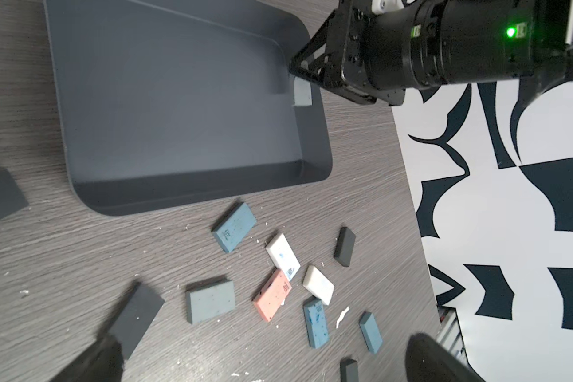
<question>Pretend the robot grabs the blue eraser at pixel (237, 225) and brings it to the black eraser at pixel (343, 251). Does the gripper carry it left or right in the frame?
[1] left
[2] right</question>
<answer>2</answer>
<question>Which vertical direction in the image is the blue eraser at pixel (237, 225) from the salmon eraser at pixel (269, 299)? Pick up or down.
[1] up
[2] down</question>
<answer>1</answer>
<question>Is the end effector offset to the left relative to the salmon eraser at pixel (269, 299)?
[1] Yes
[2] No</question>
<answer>1</answer>
